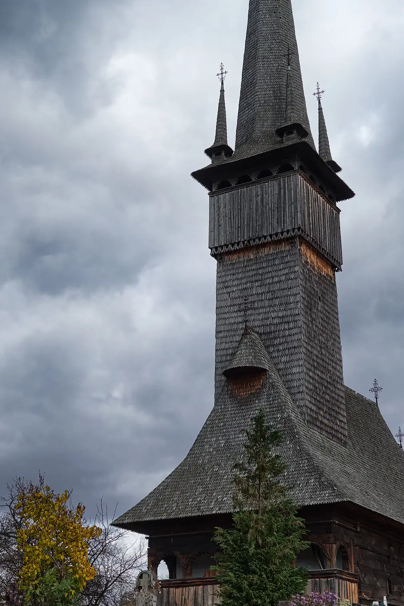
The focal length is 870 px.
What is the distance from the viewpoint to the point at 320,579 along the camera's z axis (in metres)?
22.5

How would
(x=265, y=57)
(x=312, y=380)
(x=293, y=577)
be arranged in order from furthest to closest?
(x=265, y=57), (x=312, y=380), (x=293, y=577)

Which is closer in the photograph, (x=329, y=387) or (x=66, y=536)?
(x=66, y=536)

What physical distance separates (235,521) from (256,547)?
2.81 feet

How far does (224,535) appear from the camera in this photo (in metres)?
18.7

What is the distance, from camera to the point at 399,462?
3379 centimetres

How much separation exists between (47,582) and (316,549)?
1264cm

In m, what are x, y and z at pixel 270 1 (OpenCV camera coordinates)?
(2.85, -12.47, 35.50)

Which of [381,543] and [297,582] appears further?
[381,543]

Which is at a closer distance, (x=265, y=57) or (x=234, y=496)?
(x=234, y=496)

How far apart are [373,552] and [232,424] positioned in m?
5.46

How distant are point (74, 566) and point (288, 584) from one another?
6.78 m

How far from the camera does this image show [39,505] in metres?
22.5

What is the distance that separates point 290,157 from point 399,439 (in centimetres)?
1404

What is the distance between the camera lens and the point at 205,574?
24640 mm

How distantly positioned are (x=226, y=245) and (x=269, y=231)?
1684mm

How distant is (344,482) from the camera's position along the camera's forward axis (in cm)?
2398

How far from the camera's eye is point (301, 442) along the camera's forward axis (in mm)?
24265

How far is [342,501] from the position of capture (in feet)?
71.4

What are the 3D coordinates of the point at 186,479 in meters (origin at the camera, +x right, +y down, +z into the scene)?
(-0.45, 5.17, 25.63)

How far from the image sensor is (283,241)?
2889 cm

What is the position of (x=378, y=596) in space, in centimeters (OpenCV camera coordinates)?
(496, 826, 2486)

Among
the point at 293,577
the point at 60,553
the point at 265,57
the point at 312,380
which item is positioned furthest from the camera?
the point at 265,57
